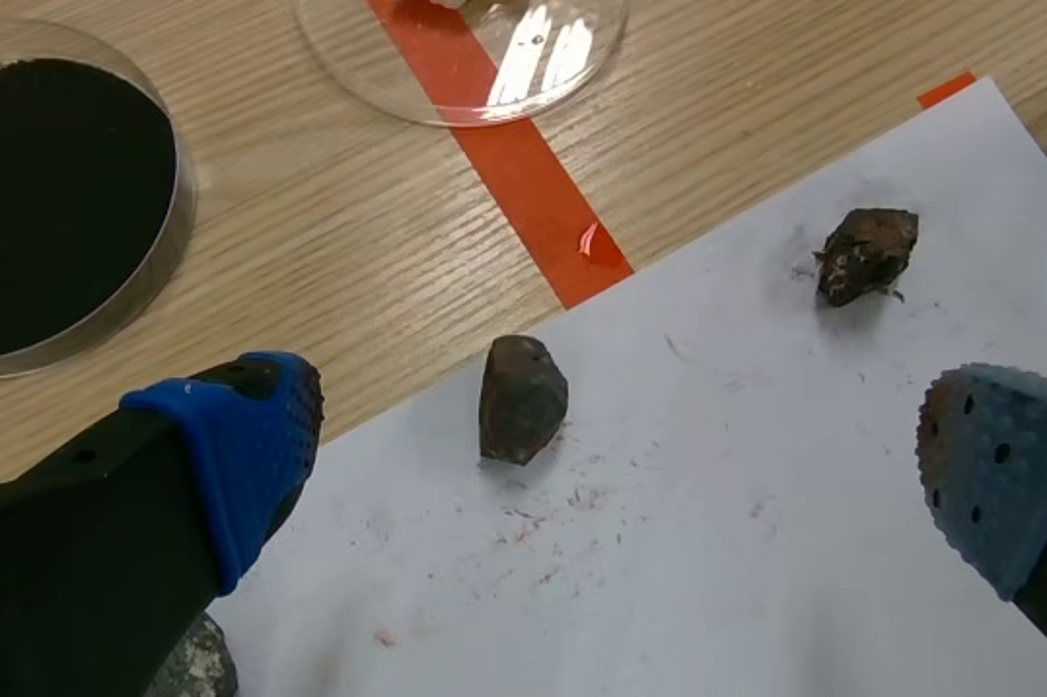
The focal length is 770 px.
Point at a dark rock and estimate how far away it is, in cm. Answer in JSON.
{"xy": [524, 400], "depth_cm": 16.0}
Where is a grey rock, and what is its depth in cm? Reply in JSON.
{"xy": [193, 692], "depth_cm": 14.3}
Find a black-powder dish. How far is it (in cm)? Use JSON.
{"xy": [32, 195], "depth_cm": 18.5}
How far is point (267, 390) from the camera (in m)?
0.099
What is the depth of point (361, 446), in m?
0.174
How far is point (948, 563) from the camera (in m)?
0.175
